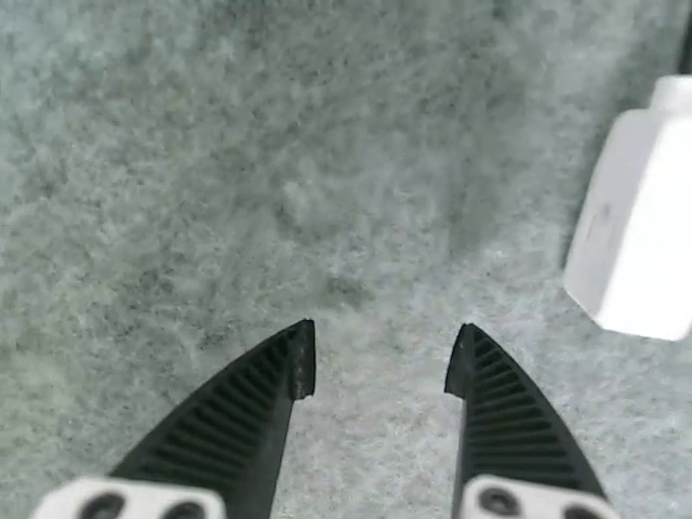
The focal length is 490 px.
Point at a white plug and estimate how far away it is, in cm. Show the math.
Pixel: (628, 270)
Endpoints: (627, 111), (627, 333)
Apparent size = 333 - 111 = 222 px
Actual size ≈ 5.3 cm
Depth = focal length × actual size / apparent size = 490 × 5.3 / 222 = 11.7 cm
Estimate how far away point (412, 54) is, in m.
0.12
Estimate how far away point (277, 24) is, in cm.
11.8
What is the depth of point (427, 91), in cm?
12.3
